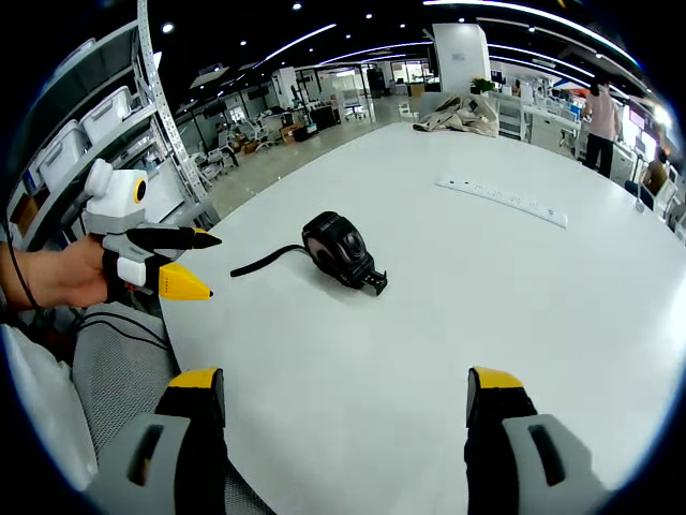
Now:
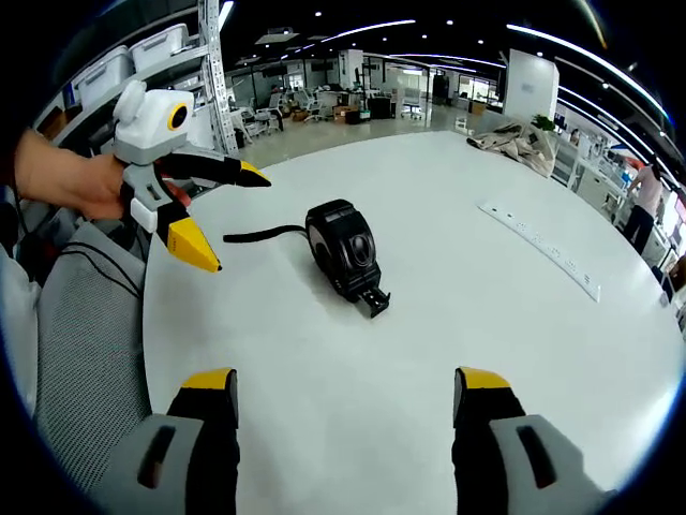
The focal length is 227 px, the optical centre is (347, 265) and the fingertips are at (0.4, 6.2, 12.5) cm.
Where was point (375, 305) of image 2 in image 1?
[377, 284]
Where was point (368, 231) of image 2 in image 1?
[354, 229]
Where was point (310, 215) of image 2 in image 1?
[306, 230]
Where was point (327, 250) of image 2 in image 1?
[328, 253]
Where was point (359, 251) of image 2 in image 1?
[353, 245]
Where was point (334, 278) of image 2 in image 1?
[339, 274]
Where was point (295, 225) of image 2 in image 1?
[291, 245]
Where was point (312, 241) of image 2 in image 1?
[312, 251]
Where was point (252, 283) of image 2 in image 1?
[271, 301]
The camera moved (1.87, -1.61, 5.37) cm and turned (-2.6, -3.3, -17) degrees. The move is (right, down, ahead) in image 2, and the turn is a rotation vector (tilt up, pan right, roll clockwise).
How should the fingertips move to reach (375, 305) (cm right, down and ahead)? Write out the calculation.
In image 1: (377, 284)
Lens distortion: small
With the camera's turn undone = (377, 284) rotated by (2.6, 3.3, 17) degrees = (385, 284)
Parallax in y = 284 - 305 = -21 px
Pixels from centre = 284 - 265 = 19 px
Depth = (focal length * move down - pixels from centre * move ahead) / parallax = (227 * (-1.61) - 19 * 5.37) / (-21) = (-365.47 - 102.03) / (-21) = -467.5 / (-21) = 22.3 cm
Right of the camera = (x - centre x) * depth / focal length = (375 - 347) * 22.3 / 227 = 2.8 cm
Down from the camera = (y - centre y) * depth / focal length = (305 - 265) * 22.3 / 227 = 3.9 cm
From the fingertips = (right, down, depth) - fingertips = (2.8, 3.9, 22.3) - (0.4, 6.2, 12.5) = (2.4, -2.3, 9.8) cm
Between the fingers? no
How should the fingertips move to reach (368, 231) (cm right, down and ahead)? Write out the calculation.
In image 1: (354, 229)
Lens distortion: too large to triangulate
Depth ≈ 20.7 cm
Right of the camera = (x - centre x) * depth / focal length = (368 - 347) * 20.7 / 227 = 1.9 cm
Down from the camera = (y - centre y) * depth / focal length = (231 - 265) * 20.7 / 227 = -3.1 cm
From the fingertips = (right, down, depth) - fingertips = (1.9, -3.1, 20.7) - (0.4, 6.2, 12.5) = (1.5, -9.3, 8.2) cm
Between the fingers? no
